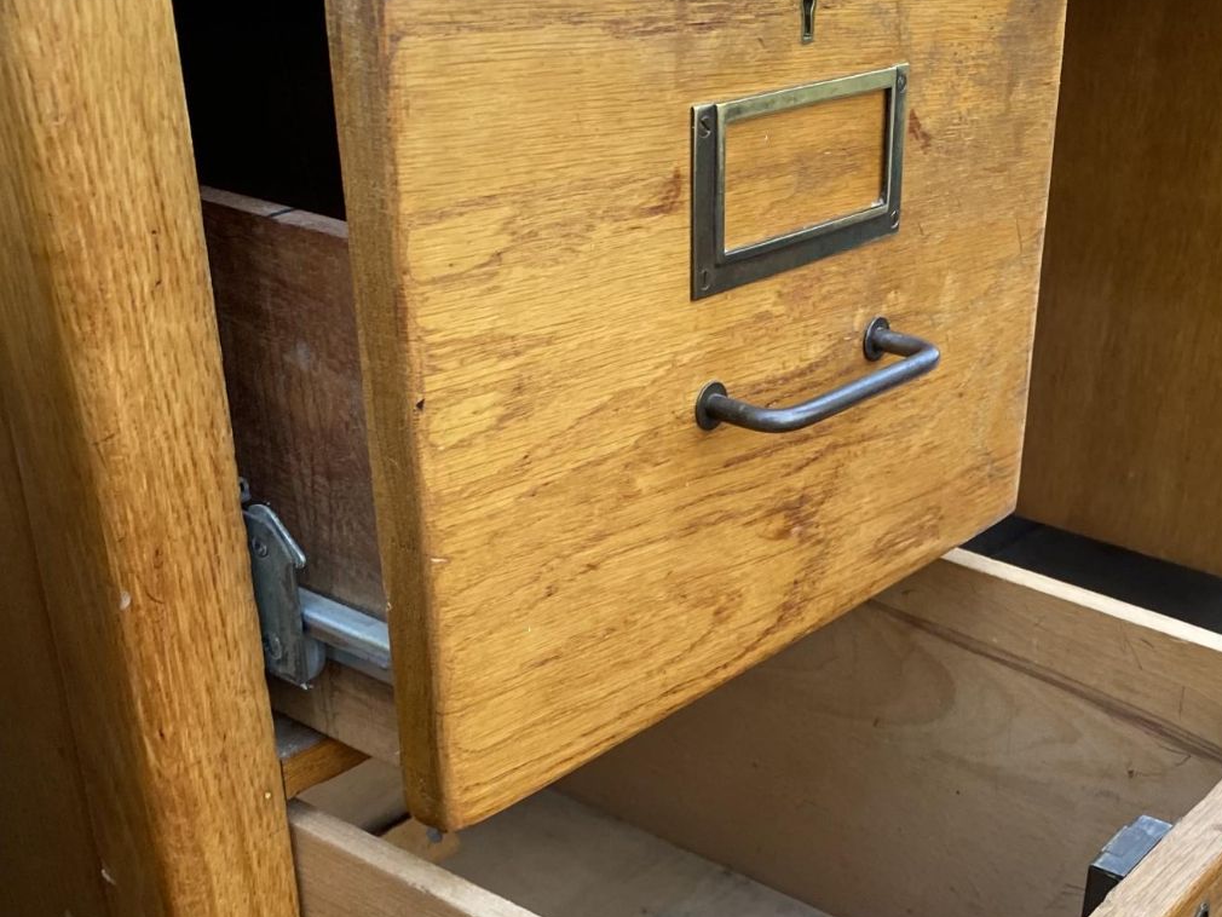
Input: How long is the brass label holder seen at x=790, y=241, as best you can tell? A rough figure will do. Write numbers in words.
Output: Ten centimetres
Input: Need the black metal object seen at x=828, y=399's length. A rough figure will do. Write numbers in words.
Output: Ten centimetres
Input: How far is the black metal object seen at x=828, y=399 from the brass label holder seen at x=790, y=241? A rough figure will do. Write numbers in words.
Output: Six centimetres
